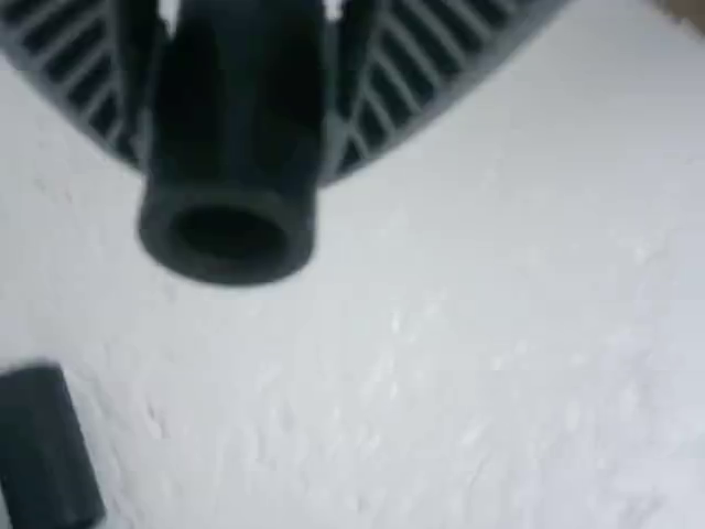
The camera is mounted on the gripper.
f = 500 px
What distance separates point [112, 451] from the camera? Report lengths in inches. Tell me briefly.
Answer:
Approximately 10.8 in.
Are the camera and point [165, 417] less than 5 in apart?
Answer:
no
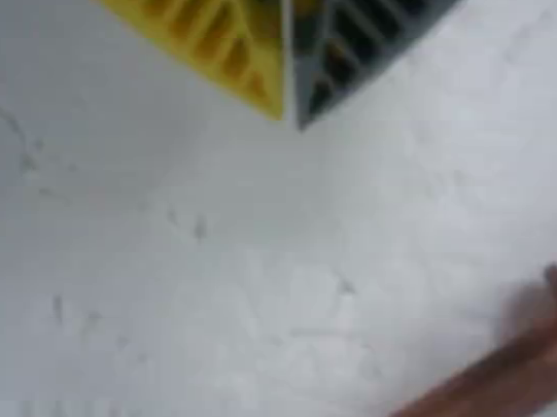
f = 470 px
What distance separates point [320, 159] from the camera? Report lengths in inches. Tell me briefly.
Answer:
Approximately 6.2 in.
Are the camera and point [351, 132] less than 3 in apart?
Answer:
no
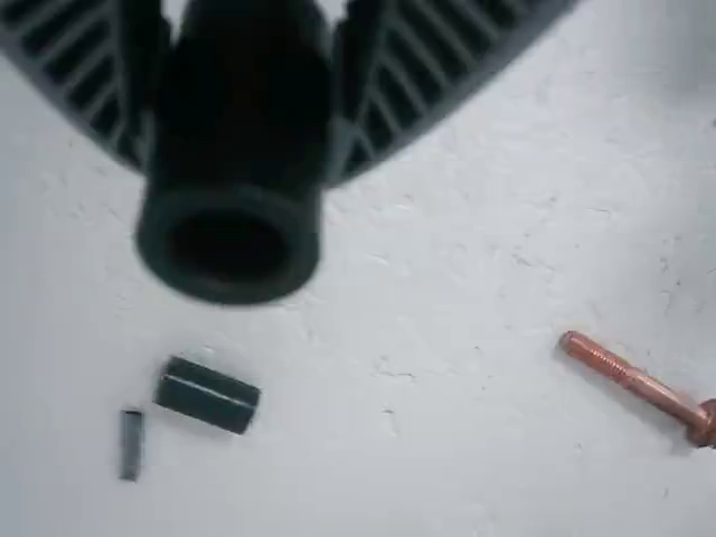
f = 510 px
What distance separates point [710, 446] from the camera? Report lengths in inches. Tell me briefly.
Answer:
Approximately 10.8 in.
Are the camera and point [685, 413] less than 4.6 in apart?
Answer:
no
